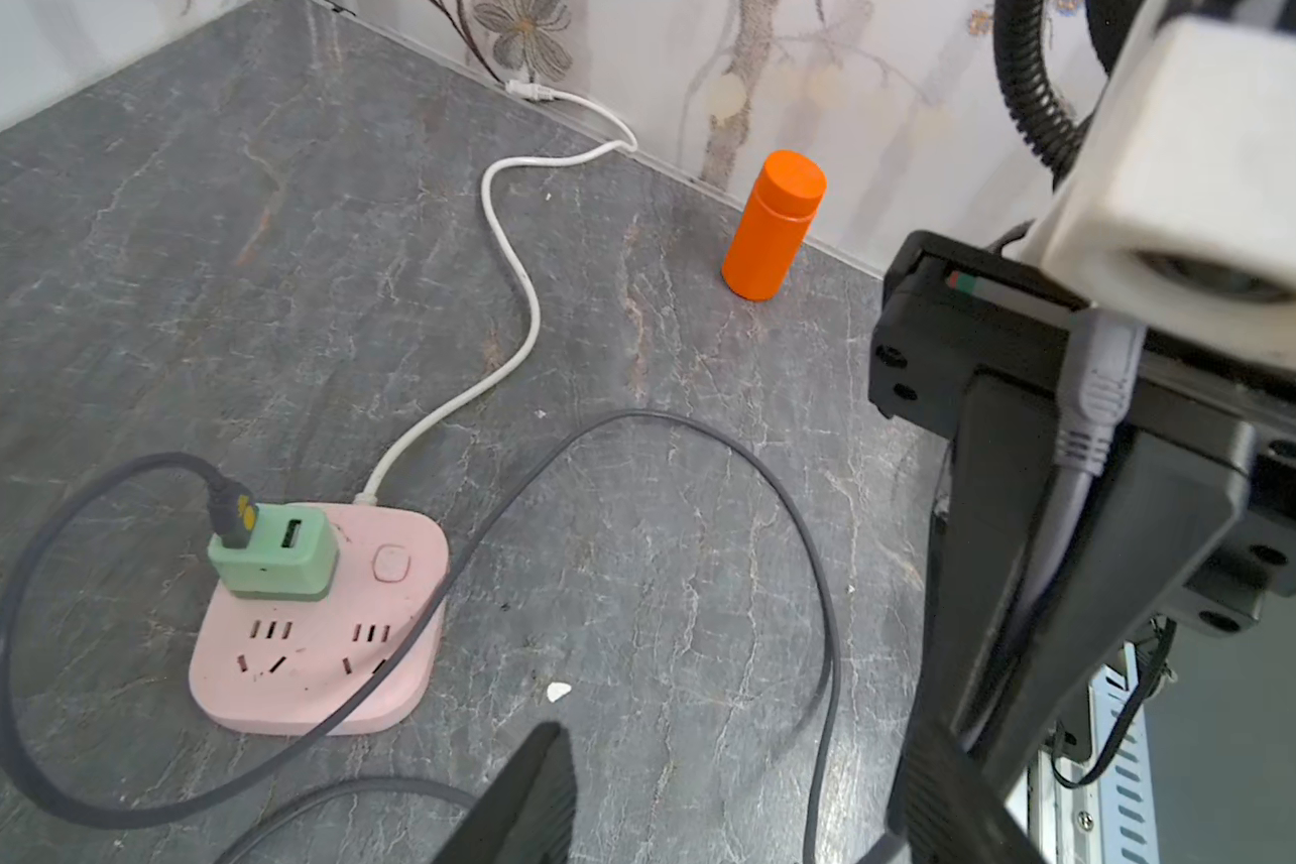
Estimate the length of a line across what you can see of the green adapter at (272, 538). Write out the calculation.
True size ≈ 4.2 cm
Endpoints: (271, 599), (273, 505)
Size in pixels = √((273 - 271)² + (599 - 505)²) = 94 px
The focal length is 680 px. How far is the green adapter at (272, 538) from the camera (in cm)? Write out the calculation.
Depth = focal length · true size / size in pixels = 680 · 4.2 / 94 = 30.4 cm
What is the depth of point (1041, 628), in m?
0.123
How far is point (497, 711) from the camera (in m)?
0.349
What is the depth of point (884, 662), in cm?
43.4
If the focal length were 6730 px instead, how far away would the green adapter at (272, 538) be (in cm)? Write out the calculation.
Depth = focal length · true size / size in pixels = 6730 · 4.2 / 94 = 300.7 cm
